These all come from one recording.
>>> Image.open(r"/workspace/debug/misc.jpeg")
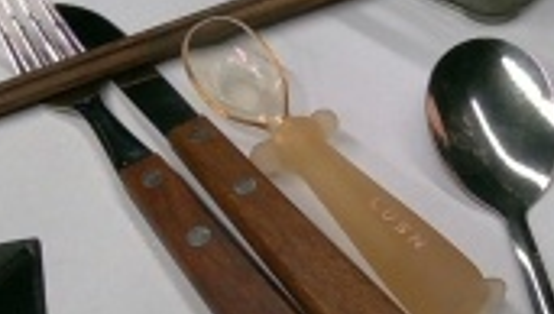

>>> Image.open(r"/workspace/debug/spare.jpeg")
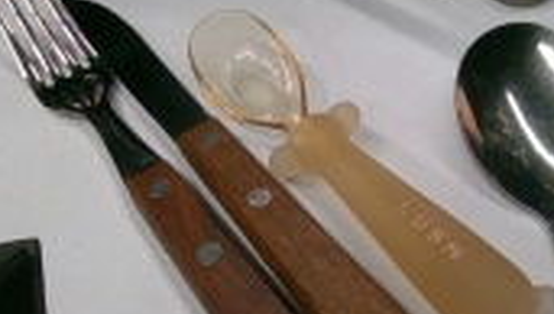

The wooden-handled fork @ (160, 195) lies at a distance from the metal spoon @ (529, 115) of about 9.3 cm.
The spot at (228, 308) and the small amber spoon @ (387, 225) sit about 3.9 cm from each other.
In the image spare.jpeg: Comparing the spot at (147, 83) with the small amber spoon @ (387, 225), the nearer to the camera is the small amber spoon @ (387, 225).
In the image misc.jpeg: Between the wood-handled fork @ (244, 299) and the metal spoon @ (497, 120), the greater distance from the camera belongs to the metal spoon.
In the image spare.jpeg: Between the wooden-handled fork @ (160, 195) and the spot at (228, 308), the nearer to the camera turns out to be the spot at (228, 308).
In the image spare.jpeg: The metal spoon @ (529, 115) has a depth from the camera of 17.1 cm.
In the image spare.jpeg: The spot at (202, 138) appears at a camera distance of 18.9 cm.
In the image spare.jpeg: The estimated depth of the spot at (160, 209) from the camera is 17.3 cm.
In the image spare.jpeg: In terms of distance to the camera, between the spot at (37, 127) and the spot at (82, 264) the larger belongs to the spot at (37, 127).
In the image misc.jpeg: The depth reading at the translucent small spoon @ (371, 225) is 16.6 cm.
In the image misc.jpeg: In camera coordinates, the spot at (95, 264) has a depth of 18.5 cm.
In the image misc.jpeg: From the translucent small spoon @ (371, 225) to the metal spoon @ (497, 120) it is 5.0 cm.
